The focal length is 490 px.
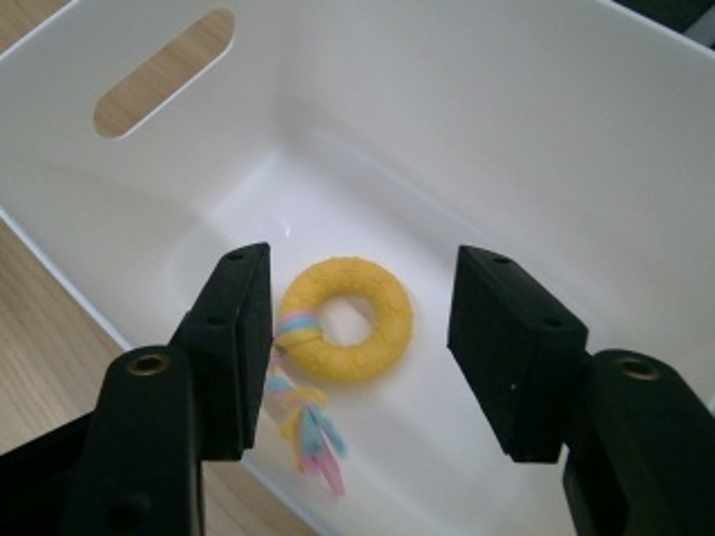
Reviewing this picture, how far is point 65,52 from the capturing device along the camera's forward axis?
166mm

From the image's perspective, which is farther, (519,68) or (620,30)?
(519,68)

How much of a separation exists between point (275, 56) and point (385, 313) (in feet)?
0.48

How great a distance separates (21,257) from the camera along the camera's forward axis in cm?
28.1

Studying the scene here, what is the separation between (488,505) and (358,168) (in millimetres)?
198

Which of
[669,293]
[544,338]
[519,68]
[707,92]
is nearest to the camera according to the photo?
[544,338]

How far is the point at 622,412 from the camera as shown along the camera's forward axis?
0.06 metres

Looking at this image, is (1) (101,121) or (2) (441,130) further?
(1) (101,121)

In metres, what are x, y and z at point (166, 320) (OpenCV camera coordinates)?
(-0.106, 0.029, 0.263)

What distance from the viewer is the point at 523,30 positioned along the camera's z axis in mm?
188

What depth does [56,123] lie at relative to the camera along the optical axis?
0.18 meters

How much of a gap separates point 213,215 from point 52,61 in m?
0.13

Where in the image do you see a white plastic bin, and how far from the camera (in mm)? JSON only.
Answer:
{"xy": [474, 123], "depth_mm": 236}

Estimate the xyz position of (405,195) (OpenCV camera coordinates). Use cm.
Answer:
(2.8, -4.4, 29.6)

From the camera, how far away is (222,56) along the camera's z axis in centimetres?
22.7

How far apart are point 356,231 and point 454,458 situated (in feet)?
0.44

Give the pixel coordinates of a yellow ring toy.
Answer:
[349, 320]

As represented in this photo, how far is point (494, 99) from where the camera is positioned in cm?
21.9

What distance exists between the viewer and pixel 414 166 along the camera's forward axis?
11.30 inches
